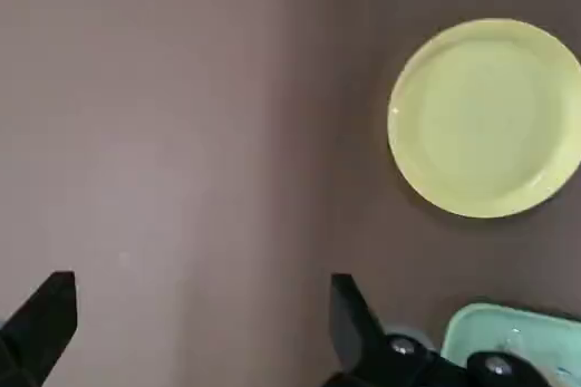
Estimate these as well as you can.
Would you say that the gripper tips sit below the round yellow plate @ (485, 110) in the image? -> Yes.
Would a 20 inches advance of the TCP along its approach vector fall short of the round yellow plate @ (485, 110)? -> No.
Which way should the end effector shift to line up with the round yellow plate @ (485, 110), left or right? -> right
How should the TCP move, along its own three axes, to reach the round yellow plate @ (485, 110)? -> 10.0 inches to the right, 1.8 inches up, 10.8 inches forward.
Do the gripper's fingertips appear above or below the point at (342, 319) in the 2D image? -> Above.
